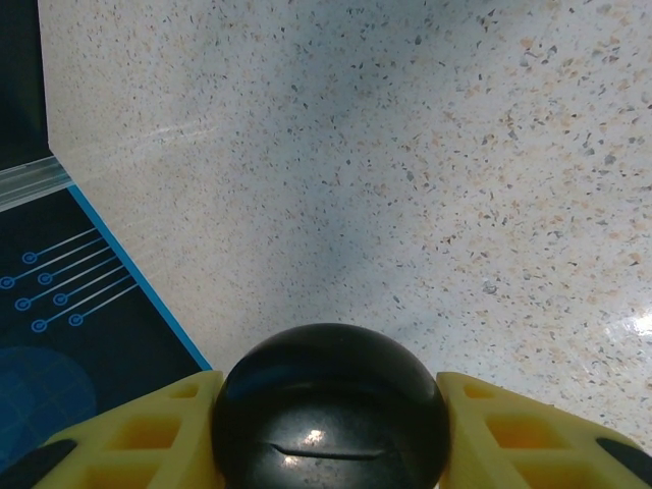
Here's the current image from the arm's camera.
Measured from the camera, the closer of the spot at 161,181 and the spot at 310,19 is the spot at 310,19.
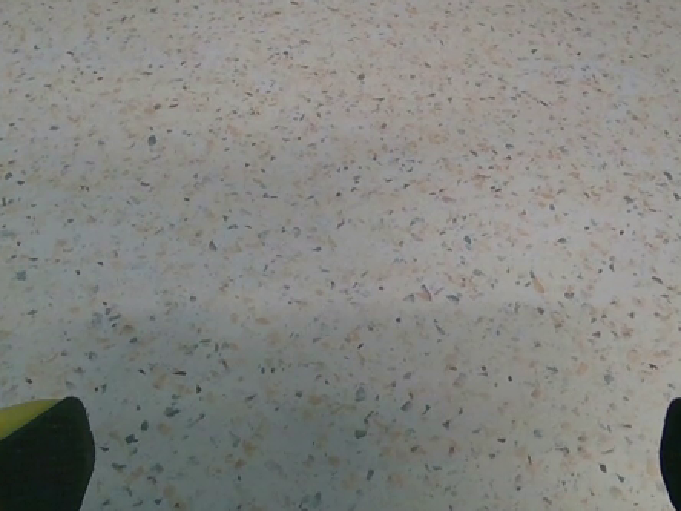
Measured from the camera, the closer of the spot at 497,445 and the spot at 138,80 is the spot at 497,445.
